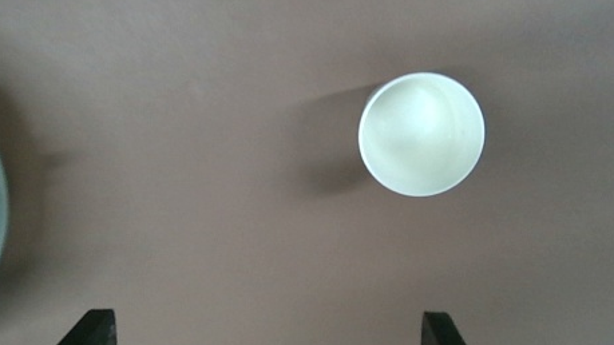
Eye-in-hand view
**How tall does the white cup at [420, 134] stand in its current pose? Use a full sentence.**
In this pose, the height of the white cup at [420, 134] is 7.4 centimeters.

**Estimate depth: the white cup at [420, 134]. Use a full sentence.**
The range from the camera to the white cup at [420, 134] is 39.4 centimeters.

